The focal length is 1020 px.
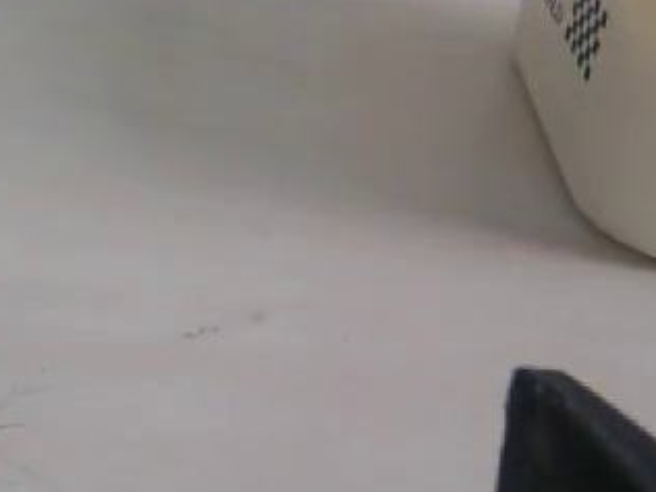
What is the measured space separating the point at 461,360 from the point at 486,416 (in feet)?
0.087

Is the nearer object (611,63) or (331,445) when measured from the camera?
(331,445)

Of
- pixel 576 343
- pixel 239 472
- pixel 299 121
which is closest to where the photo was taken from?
pixel 239 472

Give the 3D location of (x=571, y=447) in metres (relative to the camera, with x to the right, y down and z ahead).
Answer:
(0.023, 0.019, 0.106)

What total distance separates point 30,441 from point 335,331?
0.122m

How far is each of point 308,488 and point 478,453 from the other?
62 mm

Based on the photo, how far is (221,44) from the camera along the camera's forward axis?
560mm

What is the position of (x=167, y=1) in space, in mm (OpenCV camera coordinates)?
(-95, -145, 591)

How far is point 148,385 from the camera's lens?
354 millimetres

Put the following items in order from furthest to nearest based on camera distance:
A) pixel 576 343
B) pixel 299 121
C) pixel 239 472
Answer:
pixel 299 121, pixel 576 343, pixel 239 472

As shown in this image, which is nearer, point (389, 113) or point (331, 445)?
point (331, 445)

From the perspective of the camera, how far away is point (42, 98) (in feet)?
1.591

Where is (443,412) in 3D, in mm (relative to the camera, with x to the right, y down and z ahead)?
(39, 57, 370)

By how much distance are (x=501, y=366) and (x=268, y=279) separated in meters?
0.093

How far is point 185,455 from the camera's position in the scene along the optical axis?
334 millimetres

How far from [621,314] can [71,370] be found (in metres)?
0.221

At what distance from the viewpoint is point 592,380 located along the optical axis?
39.8 centimetres

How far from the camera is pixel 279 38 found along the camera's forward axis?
1.899 ft

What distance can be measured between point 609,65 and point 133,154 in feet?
0.687

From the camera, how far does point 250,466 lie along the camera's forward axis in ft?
1.100

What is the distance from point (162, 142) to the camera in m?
0.472

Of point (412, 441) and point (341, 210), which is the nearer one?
point (412, 441)

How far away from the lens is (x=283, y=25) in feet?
1.940
